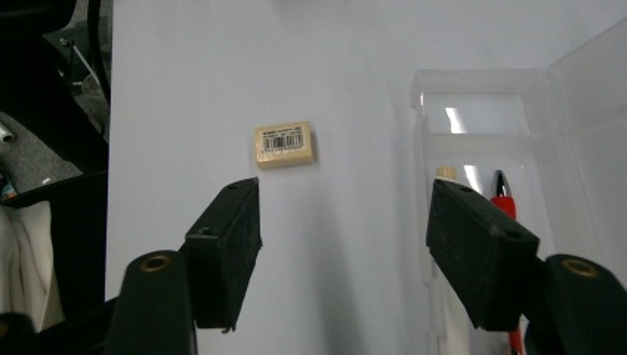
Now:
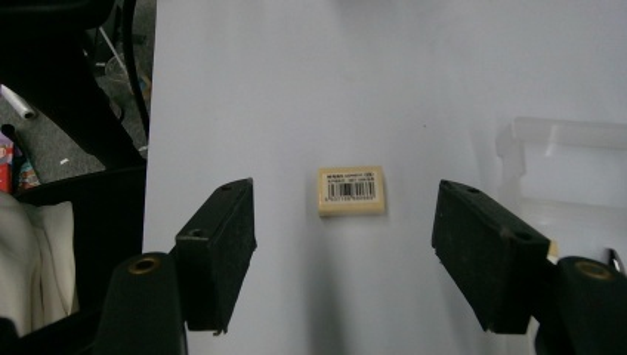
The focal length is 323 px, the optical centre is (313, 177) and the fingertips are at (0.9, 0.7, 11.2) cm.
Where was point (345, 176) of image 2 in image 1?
[277, 132]
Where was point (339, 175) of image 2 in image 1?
[273, 131]
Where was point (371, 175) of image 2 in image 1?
[300, 128]
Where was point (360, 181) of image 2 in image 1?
[290, 134]
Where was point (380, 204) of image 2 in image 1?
[309, 152]
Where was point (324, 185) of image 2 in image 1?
[260, 141]
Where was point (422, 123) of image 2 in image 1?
[346, 84]
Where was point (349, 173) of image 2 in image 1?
[281, 129]
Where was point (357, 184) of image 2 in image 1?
[288, 137]
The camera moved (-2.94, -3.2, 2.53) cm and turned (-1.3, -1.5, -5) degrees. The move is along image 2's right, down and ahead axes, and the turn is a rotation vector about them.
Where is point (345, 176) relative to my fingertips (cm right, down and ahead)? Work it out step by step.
In image 1: (277, 132)
Lens distortion: small
Corrected for the turn = (277, 132) rotated by (1.3, 1.5, 5) degrees = (290, 122)
Shift in x = 290 - 345 = -55 px
Pixels from centre = 290 - 313 = -23 px
Depth = (focal length × move right - pixels from centre × move ahead) / shift = (323 × (-2.94) - (-23) × 2.53) / (-55) = (-949.62 - (-58.19)) / (-55) = -891.43 / (-55) = 16.2 cm
Right of the camera = (x - centre x) × depth / focal length = (345 - 313) × 16.2 / 323 = 1.6 cm
Down from the camera = (y - centre y) × depth / focal length = (176 - 177) × 16.2 / 323 = -0.1 cm
From the fingertips = (right, down, depth) - fingertips = (1.6, -0.1, 16.2) - (0.9, 0.7, 11.2) = (0.7, -0.8, 5.0) cm
Would closing now pinch that exact spot? no
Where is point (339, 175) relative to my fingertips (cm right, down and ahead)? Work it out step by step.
In image 1: (273, 131)
Lens distortion: small
Corrected for the turn = (273, 131) rotated by (1.3, 1.5, 5) degrees = (286, 121)
Shift in y = 121 - 175 = -54 px
Pixels from centre = 121 - 177 = -56 px
Depth = (focal length × move down - pixels from centre × move ahead) / shift = (323 × (-3.2) - (-56) × 2.53) / (-54) = (-1033.6 - (-141.68)) / (-54) = -891.92 / (-54) = 16.5 cm
Right of the camera = (x - centre x) × depth / focal length = (339 - 313) × 16.5 / 323 = 1.3 cm
Down from the camera = (y - centre y) × depth / focal length = (175 - 177) × 16.5 / 323 = -0.1 cm
From the fingertips = (right, down, depth) - fingertips = (1.3, -0.1, 16.5) - (0.9, 0.7, 11.2) = (0.4, -0.8, 5.3) cm
Would closing now pinch that exact spot? no
